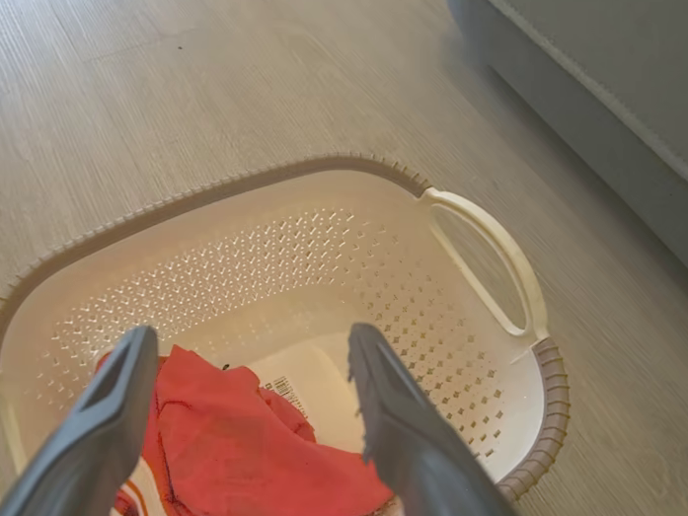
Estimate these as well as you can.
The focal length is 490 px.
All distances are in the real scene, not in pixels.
The distance of point x=50, y=327 from point x=286, y=150 is about thirty-three centimetres.
In this image, the depth of point x=498, y=217 is roughly fifty-three centimetres.
Looking through the camera, point x=286, y=150 is about fifty-three centimetres away.
In the real scene, point x=573, y=40 and point x=6, y=98 are separated by fifty-nine centimetres, point to point.
The distance between the lens and point x=6, y=98 is fifty-one centimetres.
Point x=50, y=327 and point x=186, y=251 differ in depth, and the closer of them is point x=50, y=327.
